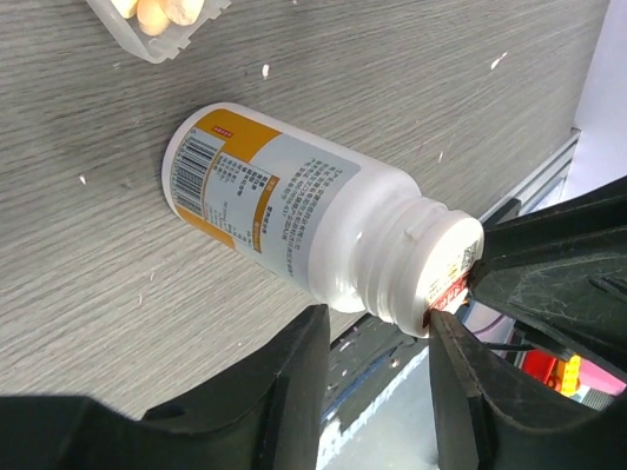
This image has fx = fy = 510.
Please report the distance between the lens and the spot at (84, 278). 18.5 cm
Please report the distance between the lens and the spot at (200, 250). 22.1 cm
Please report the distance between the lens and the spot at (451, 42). 31.0 cm
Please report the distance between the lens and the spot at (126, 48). 15.0 cm
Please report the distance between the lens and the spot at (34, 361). 18.4 cm
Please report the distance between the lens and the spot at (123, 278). 19.7 cm
